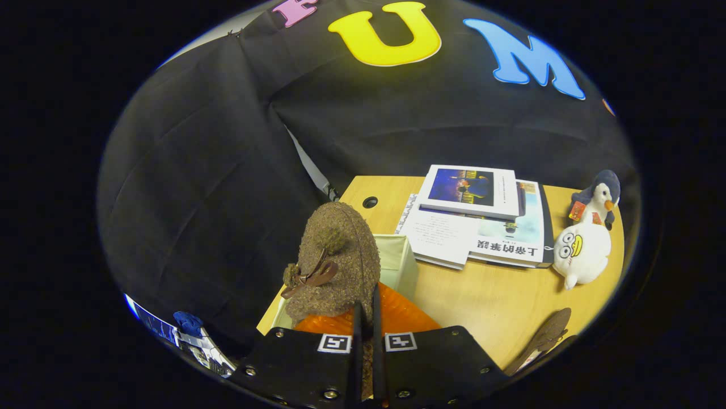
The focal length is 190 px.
Between the shoe at (x=334, y=261) and the tabletop at (x=488, y=300), the distance is 36.2 centimetres.
Measured in 3D, the distance from the spot at pixel (x=450, y=336) to the spot at pixel (x=496, y=177) is 45.5 centimetres.
The depth of the tabletop at (x=488, y=300) is 29.0 centimetres.
Of the spot at pixel (x=249, y=295) and the shoe at (x=334, y=261), the more distant from the viewpoint is the spot at pixel (x=249, y=295).
Along the camera's viewing axis, the spot at pixel (x=528, y=199) is 33.0 centimetres out.
The estimated depth of the spot at pixel (x=397, y=333) from the camera is 6.8 centimetres.
